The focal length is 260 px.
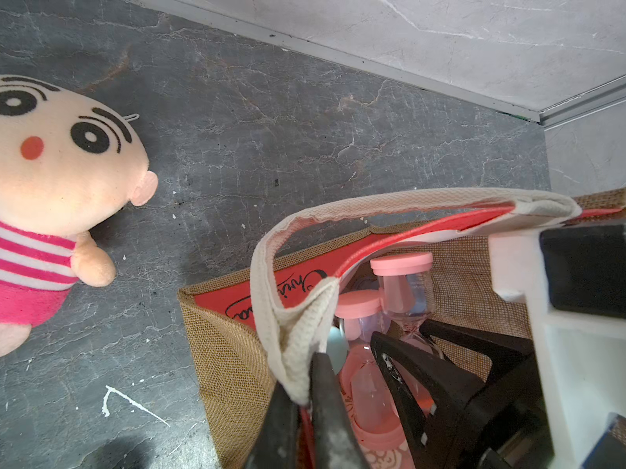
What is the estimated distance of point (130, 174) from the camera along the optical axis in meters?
0.207

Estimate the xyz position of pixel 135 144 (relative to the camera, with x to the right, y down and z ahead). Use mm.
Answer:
(-147, -70, 211)

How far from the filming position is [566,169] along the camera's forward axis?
56.8 centimetres

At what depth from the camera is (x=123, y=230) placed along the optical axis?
254 millimetres

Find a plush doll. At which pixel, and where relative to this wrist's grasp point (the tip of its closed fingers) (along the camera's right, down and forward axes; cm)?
[25, 204], offset (-18.7, -6.6, 7.0)

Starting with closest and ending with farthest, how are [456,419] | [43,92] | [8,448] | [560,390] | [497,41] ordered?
[560,390], [456,419], [43,92], [8,448], [497,41]

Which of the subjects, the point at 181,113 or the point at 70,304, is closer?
the point at 70,304

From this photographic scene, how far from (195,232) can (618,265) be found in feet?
0.974

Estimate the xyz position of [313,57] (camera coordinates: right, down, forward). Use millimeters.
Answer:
(1, -228, 353)

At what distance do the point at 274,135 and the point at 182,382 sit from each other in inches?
10.79

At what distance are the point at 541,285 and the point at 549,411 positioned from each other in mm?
45

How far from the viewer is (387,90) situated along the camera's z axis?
1.317ft

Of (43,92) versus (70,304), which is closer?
(43,92)

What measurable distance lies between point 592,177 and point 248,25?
0.693 m

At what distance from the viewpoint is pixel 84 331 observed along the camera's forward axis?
23.8cm

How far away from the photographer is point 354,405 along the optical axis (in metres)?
0.213

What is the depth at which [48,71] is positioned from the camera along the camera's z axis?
0.236 m

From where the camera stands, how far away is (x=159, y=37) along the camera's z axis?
27.6cm
